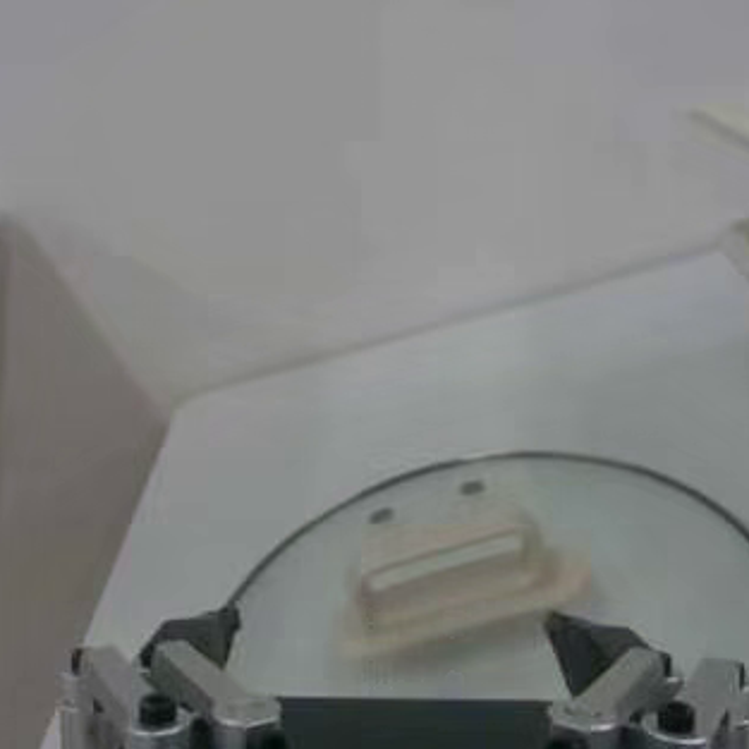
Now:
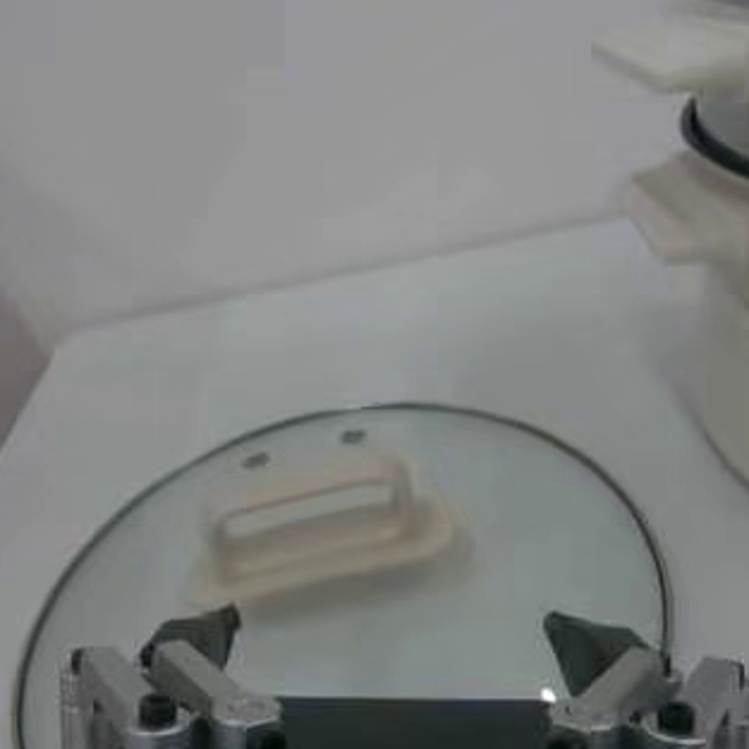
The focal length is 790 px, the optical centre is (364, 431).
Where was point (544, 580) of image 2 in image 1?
[675, 621]
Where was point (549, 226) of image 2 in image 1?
[642, 267]
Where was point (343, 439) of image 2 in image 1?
[463, 490]
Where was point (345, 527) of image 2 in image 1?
[480, 577]
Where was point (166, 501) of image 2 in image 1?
[298, 557]
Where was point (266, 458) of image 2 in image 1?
[391, 512]
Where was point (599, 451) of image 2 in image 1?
[719, 490]
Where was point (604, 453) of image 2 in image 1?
[724, 492]
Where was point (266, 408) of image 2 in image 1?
[383, 463]
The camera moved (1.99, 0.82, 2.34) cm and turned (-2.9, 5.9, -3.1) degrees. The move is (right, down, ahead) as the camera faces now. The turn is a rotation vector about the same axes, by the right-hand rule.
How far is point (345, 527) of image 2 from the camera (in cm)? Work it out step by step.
Same point in image 1: (480, 577)
Lens distortion: small
Without the rotation = (480, 577) rotated by (2.9, -5.9, 3.1) degrees = (390, 539)
Shift in x = 390 - 345 = 45 px
Pixels from centre = 390 - 364 = 26 px
Depth = (focal length * move right - pixels from centre * move ahead) / shift = (790 * 1.99 - 26 * 2.34) / 45 = (1572.1 - 60.84) / 45 = 1511.26 / 45 = 33.6 cm
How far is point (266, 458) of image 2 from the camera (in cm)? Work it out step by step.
Same point in image 1: (391, 512)
Lens distortion: small
Without the rotation = (391, 512) rotated by (2.9, -5.9, 3.1) degrees = (306, 471)
Shift in x = 306 - 266 = 40 px
Pixels from centre = 306 - 364 = -58 px
Depth = (focal length * move right - pixels from centre * move ahead) / shift = (790 * 1.99 - (-58) * 2.34) / 40 = (1572.1 - (-135.72)) / 40 = 1707.82 / 40 = 42.7 cm
